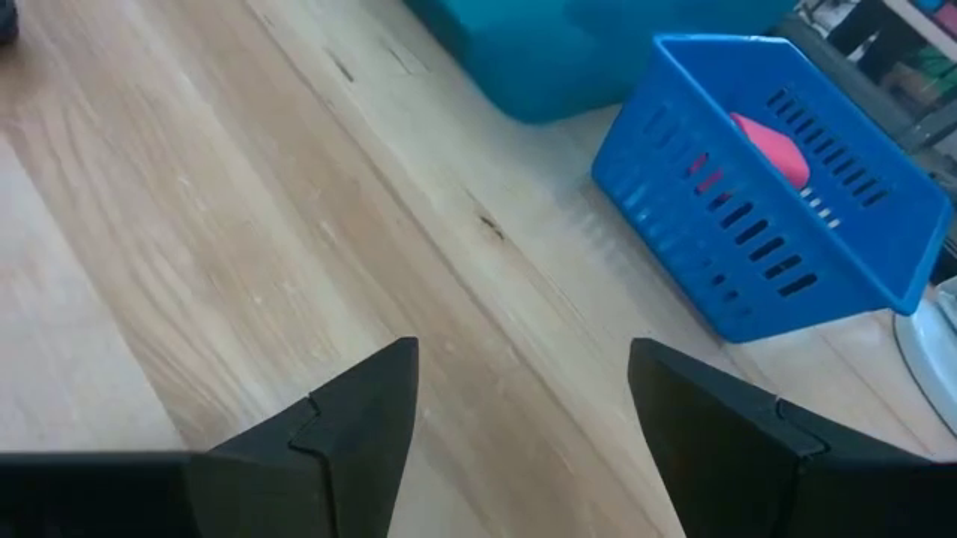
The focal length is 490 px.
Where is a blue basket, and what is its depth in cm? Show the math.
Pixel: (785, 259)
Edge pixels: (643, 79), (878, 308)
Size in the image = √((878 − 643)² + (308 − 79)²) = 328 px
True size ≈ 9.9 cm
Distance from the camera = focal length × true size ÷ size in the image = 490 × 9.9 ÷ 328 = 14.8 cm
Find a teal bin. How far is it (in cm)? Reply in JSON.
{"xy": [554, 54], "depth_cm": 17.5}
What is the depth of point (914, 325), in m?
0.25
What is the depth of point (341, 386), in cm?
7.9
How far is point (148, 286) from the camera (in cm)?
10.4
